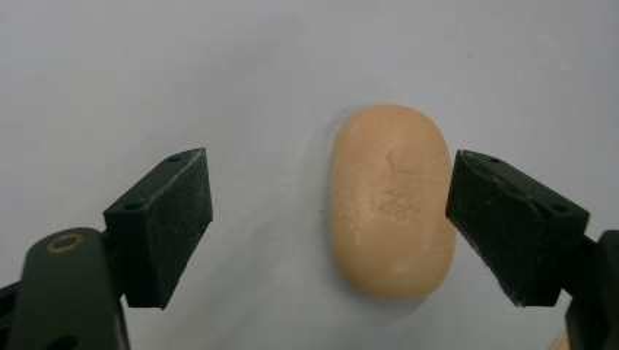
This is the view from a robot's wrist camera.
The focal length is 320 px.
Q1. Compute the norm of the vector from the spot at [367, 210] to the soap bar at pixel [390, 199]. I need it in inches.
A1. Around 0.4 in

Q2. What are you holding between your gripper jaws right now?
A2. Nothing, the jaws are open.

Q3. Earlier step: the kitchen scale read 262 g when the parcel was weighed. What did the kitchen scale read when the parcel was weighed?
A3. 262 g

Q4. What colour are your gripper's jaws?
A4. The gripper's jaws are black.

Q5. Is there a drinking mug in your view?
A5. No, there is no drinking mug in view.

Q6. Please report the distance between the lens and the soap bar at pixel [390, 199]. I need it in inches.
A6. Around 5.4 in

Q7. Give the 3D distance separating the spot at [31, 88] and the spot at [238, 143]. I need it in inches.
A7. Around 4.8 in

Q8. How far from the camera would you say the spot at [427, 69] is (inches)?
A8. Around 7.4 in

